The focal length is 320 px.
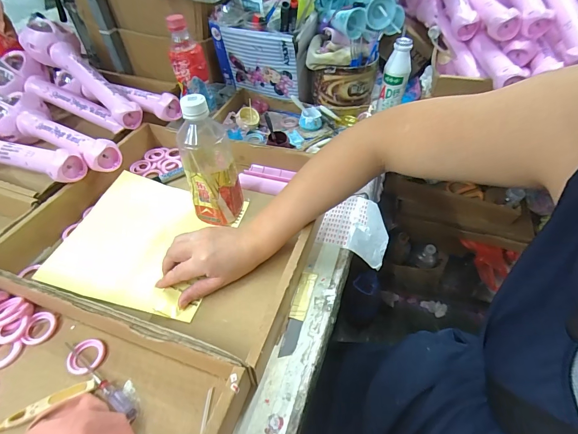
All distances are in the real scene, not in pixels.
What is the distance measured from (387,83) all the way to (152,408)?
0.65m

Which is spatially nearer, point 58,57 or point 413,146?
point 413,146

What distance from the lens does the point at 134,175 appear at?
533 mm

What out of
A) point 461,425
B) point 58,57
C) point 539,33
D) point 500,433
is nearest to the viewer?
point 500,433

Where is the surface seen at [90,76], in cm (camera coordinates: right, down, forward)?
(-37.1, -26.3, 60.6)

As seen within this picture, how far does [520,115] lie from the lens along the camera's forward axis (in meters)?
0.23

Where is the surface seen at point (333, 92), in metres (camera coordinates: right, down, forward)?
(0.089, -0.247, 0.642)

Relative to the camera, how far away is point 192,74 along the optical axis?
0.57 m

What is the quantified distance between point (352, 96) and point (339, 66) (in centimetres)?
6.6

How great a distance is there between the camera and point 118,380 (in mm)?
339

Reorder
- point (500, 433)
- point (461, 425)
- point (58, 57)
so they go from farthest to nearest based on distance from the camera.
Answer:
point (58, 57)
point (461, 425)
point (500, 433)

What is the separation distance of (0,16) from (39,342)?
0.69 m

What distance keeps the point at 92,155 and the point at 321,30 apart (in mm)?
470

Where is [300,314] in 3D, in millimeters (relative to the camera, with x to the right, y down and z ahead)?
(13, 118, 391)

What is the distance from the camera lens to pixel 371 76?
2.091 ft

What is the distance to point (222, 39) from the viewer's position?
617 mm

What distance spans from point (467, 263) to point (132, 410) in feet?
3.74

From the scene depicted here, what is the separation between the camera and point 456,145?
0.28 m

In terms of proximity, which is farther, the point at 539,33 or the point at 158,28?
the point at 158,28

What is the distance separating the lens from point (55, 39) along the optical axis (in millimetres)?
630

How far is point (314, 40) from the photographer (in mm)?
617

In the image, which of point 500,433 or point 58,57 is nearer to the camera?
point 500,433

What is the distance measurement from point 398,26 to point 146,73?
558 mm
